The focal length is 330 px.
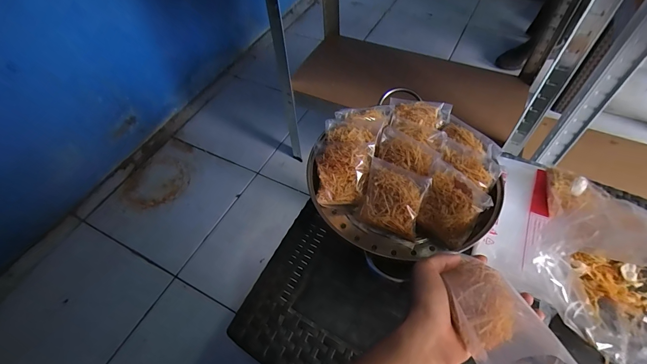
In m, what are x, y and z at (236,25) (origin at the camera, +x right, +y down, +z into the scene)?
(-0.383, -0.687, 1.432)

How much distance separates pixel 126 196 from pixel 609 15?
1185 mm

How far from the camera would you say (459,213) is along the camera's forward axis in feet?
1.374

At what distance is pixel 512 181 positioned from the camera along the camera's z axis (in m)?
0.491

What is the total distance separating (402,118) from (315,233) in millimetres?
222

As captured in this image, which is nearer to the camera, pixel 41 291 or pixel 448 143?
pixel 448 143

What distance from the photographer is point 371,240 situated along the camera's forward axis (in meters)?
0.456

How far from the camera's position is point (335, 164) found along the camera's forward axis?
18.31 inches

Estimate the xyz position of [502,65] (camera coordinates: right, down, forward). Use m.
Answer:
(0.766, -0.501, 1.395)

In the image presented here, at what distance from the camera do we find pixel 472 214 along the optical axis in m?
0.414

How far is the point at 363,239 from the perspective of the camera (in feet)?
1.500

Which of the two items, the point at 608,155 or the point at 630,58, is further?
the point at 608,155

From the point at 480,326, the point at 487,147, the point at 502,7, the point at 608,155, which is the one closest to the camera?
the point at 480,326

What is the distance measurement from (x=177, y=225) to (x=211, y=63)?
754mm

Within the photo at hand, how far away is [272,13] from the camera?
0.704 metres

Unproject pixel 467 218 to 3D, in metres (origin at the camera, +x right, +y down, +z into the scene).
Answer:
(0.185, 0.046, 0.417)

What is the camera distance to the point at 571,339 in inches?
14.65

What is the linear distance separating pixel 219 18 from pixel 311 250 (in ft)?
4.188

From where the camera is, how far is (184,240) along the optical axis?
1000 millimetres

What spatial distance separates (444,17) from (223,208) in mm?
1375

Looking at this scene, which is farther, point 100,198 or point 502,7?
point 502,7

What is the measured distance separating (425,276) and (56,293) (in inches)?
43.25

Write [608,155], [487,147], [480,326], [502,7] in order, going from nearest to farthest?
[480,326] → [487,147] → [608,155] → [502,7]
